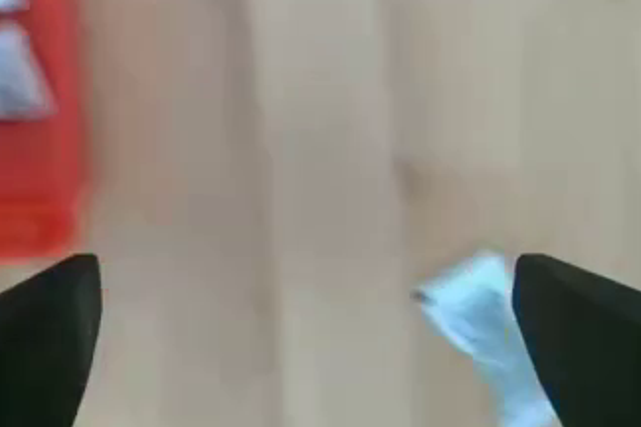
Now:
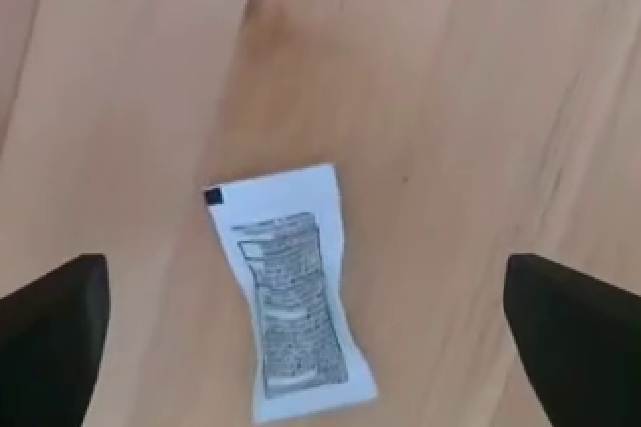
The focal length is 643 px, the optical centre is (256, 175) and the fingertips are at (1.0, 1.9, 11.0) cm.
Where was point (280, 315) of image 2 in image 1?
[499, 363]
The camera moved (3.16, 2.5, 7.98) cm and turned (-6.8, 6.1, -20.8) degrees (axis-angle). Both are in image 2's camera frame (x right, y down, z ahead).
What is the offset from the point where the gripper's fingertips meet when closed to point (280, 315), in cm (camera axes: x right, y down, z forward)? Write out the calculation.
Match in image 1: (499, 363)
Lens distortion: small
Corrected for the turn = (499, 363) rotated by (6.8, -6.1, 20.8) degrees = (355, 337)
Shift in x = 355 − 280 = 75 px
Pixels from centre = 355 − 256 = 99 px
Depth = (focal length × move right − pixels from centre × move ahead) / shift = (643 × 3.16 − 99 × 7.98) / 75 = (2031.88 − 790.02) / 75 = 1241.86 / 75 = 16.6 cm
Right of the camera = (x − centre x) × depth / focal length = (280 − 256) × 16.6 / 643 = 0.6 cm
Down from the camera = (y − centre y) × depth / focal length = (315 − 175) × 16.6 / 643 = 3.6 cm
From the fingertips = (right, down, depth) − fingertips = (0.6, 3.6, 16.6) − (1.0, 1.9, 11.0) = (-0.4, 1.7, 5.6) cm
If I closed now, would that point be between the fingertips? no
